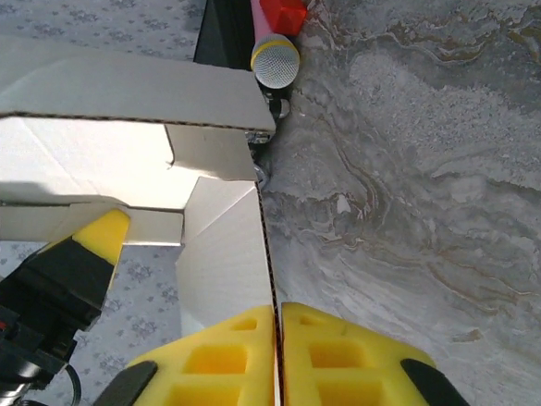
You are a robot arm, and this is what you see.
Query: Does pointing the jaws straight at the pink microphone located at (276, 56) require an upward or a downward shift in the gripper camera image?
Result: Up, in the image.
Query: Does pointing the jaws straight at the red block located at (281, 4) require an upward or a downward shift in the gripper camera image?
Result: Up, in the image.
Query: How far in front of the end effector tip, along its axis, is the pink microphone located at (276, 56)?
Result: 31.7 centimeters ahead.
Query: Along the gripper's pointing direction, would the red block located at (281, 4) lie beyond a 80 centimeters advance?
Result: no
Query: How far must I translate sideways so my jaws align with the red block located at (281, 4)?
Result: Just about 0.6 centimeters right.
